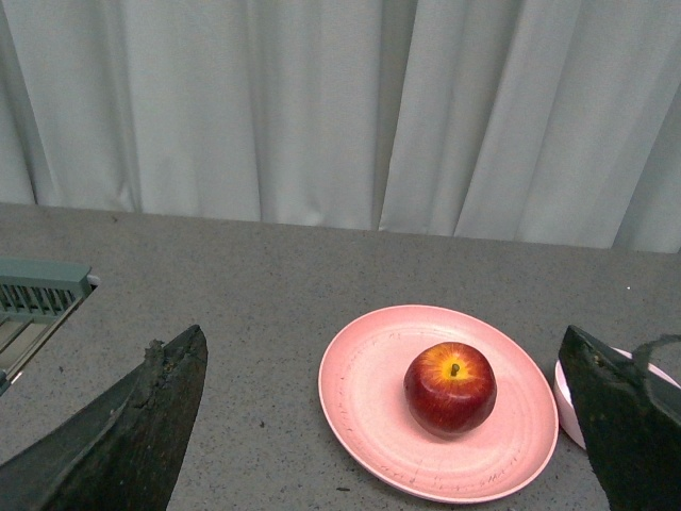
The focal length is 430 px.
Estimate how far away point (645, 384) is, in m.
0.076
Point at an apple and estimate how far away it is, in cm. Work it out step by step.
Pixel: (450, 383)
Edges: (429, 347), (470, 429)
Apparent size = √((470 - 429)² + (429 - 347)²) = 92 px
Physical size ≈ 7.5 cm
Depth = focal length × physical size / apparent size = 430 × 7.5 / 92 = 35.1 cm
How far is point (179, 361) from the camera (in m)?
0.083
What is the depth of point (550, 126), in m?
0.613
